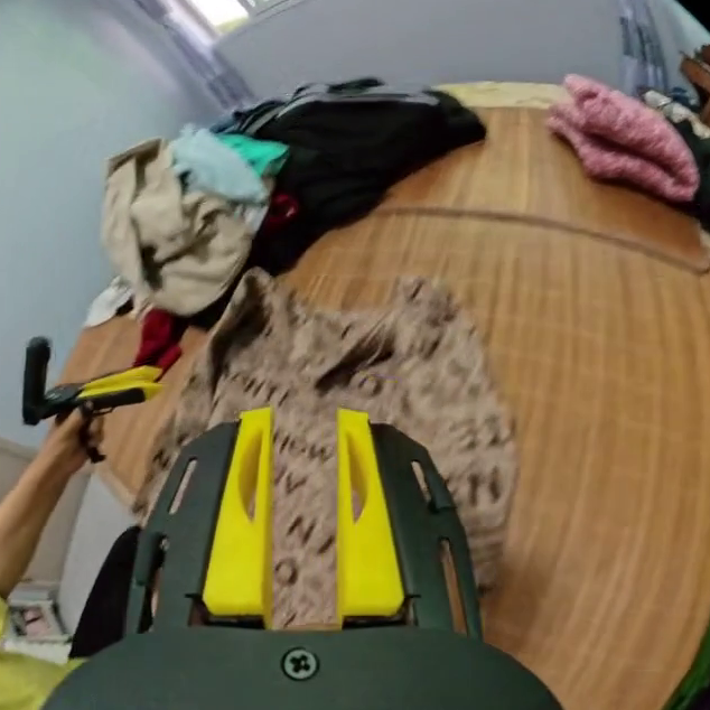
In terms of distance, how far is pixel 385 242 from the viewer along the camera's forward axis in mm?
581

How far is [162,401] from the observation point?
58.0 cm

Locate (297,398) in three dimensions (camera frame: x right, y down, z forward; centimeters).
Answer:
(-8.5, 6.3, 46.1)

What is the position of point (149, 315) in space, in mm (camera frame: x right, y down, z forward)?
(-491, -120, 664)

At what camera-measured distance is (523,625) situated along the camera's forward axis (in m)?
0.213

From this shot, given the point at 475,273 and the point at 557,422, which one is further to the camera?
the point at 475,273

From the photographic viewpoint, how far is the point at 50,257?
44.79 inches

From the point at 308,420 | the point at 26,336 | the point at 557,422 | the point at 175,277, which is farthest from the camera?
the point at 26,336

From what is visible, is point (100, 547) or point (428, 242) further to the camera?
point (100, 547)

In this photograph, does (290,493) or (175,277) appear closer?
(290,493)

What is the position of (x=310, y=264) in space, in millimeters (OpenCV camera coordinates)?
(-83, -183, 625)

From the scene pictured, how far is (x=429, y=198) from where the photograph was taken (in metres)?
0.609

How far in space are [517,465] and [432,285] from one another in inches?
11.40

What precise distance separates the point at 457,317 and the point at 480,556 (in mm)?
304

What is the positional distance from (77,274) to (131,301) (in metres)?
0.886

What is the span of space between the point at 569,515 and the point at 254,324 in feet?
1.778

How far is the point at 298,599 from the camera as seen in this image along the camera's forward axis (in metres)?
0.293

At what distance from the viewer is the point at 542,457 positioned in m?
0.305

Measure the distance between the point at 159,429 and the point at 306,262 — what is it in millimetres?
457

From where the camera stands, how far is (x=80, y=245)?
1.275m

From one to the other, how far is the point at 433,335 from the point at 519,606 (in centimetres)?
34.4

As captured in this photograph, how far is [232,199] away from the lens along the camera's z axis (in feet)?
1.817

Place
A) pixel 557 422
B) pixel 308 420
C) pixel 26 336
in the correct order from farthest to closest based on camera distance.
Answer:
pixel 26 336 > pixel 308 420 > pixel 557 422
